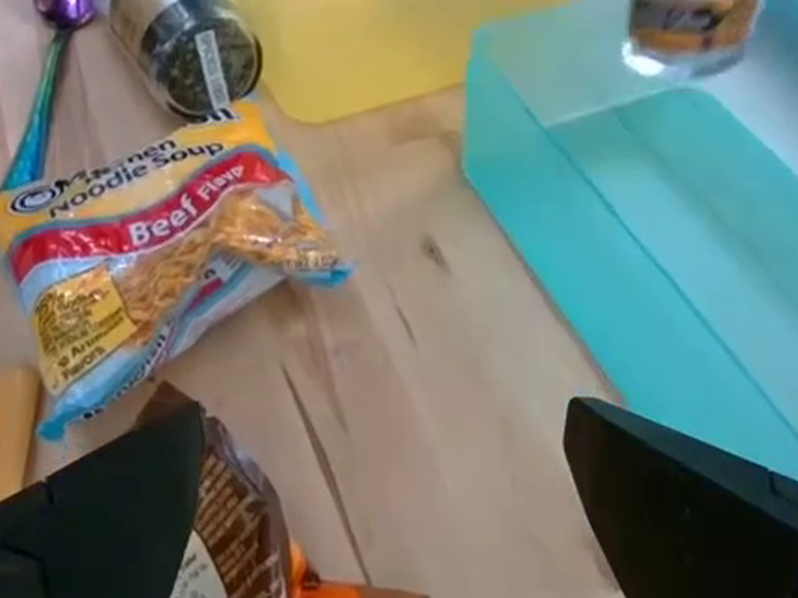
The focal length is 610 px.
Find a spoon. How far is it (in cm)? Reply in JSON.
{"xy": [26, 156], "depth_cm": 29.3}
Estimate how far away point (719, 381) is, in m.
0.19
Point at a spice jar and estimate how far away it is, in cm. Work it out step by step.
Location: (188, 39)
Edges: (134, 58), (260, 58)
Size in pixels = 260 - 134 = 126 px
Actual size ≈ 5.9 cm
Distance = focal length * actual size / size in pixels = 610 * 5.9 / 126 = 28.6 cm
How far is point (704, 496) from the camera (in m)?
0.08
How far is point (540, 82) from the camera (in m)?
0.30
